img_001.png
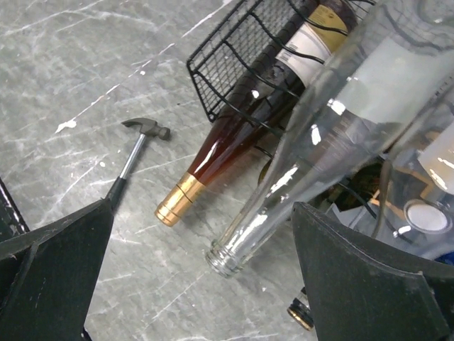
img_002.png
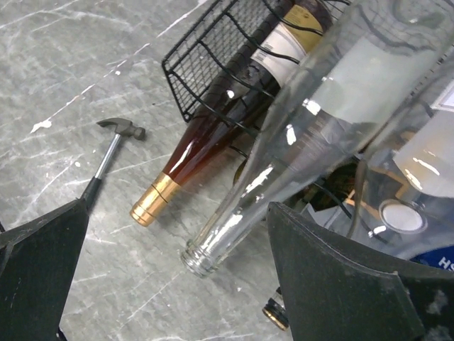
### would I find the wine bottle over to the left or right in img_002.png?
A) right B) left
A) right

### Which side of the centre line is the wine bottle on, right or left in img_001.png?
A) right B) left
A) right

